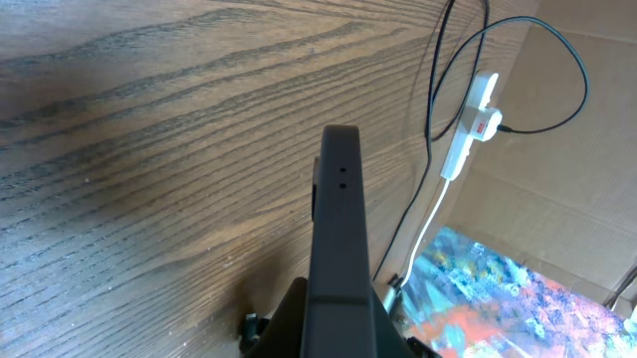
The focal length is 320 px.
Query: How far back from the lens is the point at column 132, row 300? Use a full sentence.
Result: Measured from the camera, the point at column 132, row 300 is 16.5 centimeters away.
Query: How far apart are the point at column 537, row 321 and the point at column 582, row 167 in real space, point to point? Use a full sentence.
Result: The straight-line distance between the point at column 537, row 321 and the point at column 582, row 167 is 49.6 centimeters.
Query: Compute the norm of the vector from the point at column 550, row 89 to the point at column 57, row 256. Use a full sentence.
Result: The real-world distance between the point at column 550, row 89 and the point at column 57, row 256 is approximately 96.0 centimeters.
